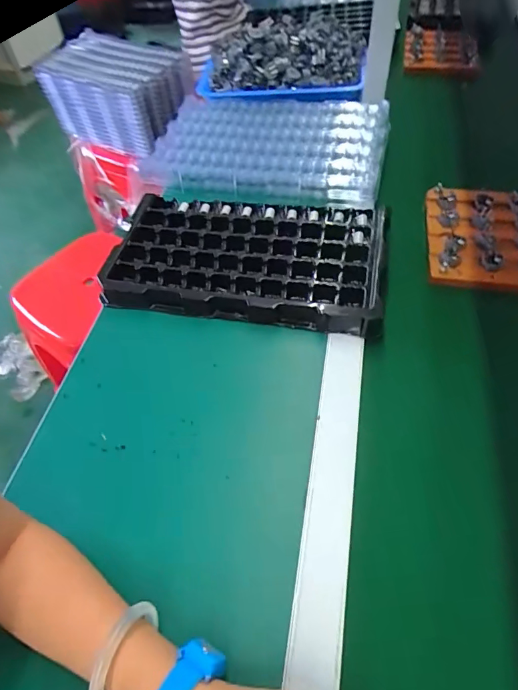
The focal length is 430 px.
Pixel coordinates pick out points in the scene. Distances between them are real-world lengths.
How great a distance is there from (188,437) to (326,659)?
22.6cm

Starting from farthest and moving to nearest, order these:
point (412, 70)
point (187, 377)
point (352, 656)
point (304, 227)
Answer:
1. point (412, 70)
2. point (304, 227)
3. point (187, 377)
4. point (352, 656)

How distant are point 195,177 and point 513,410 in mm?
597

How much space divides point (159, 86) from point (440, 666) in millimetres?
1247

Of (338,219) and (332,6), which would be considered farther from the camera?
(332,6)

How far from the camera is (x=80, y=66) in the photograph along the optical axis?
1098mm

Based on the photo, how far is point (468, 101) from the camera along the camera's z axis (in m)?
0.902

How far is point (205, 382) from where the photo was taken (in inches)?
19.15

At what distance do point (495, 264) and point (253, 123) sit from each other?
1.519 feet

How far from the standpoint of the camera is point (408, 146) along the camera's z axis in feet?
2.568

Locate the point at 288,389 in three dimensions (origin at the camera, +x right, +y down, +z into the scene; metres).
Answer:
(0.032, 0.049, 0.473)

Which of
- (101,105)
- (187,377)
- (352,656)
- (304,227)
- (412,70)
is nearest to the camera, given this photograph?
(352,656)

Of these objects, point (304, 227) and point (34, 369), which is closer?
point (304, 227)

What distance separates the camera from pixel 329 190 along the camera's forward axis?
0.627 metres

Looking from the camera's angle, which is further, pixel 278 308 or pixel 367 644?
pixel 278 308

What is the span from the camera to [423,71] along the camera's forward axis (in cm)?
87.1

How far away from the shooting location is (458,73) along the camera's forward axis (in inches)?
35.13

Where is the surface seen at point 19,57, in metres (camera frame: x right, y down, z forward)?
(-1.234, -1.481, 2.223)

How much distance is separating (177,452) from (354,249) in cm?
33.4

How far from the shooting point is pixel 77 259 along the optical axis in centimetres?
105.4

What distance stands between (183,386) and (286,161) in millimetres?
408

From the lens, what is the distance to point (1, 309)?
1564mm

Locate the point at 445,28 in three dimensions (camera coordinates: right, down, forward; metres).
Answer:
(0.389, -0.660, 0.901)
